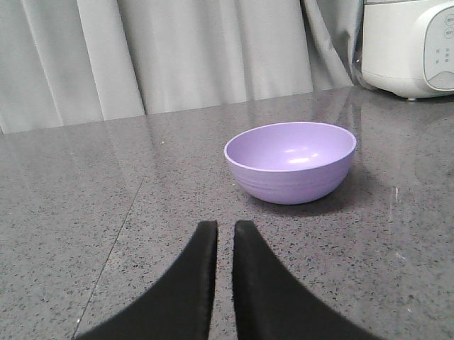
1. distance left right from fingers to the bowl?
Right 7.4 cm
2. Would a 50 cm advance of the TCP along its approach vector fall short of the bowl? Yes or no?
No
